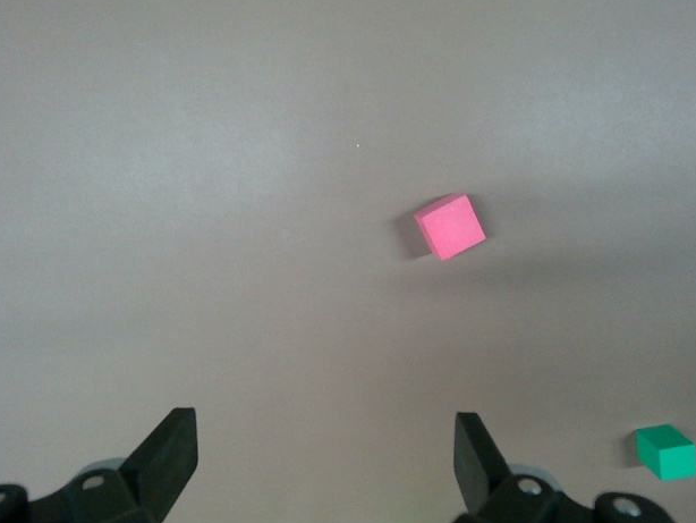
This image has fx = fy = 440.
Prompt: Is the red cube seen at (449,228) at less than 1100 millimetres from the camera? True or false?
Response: True.

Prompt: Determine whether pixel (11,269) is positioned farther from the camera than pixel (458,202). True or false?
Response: True.

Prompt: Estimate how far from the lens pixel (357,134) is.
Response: It's roughly 557 millimetres from the lens.

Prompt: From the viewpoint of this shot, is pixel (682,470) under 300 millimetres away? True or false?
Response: False.

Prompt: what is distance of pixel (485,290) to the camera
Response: It's 592 millimetres away.

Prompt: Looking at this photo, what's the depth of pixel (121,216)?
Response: 578 millimetres, roughly.

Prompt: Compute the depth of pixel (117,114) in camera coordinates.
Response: Roughly 555 millimetres.

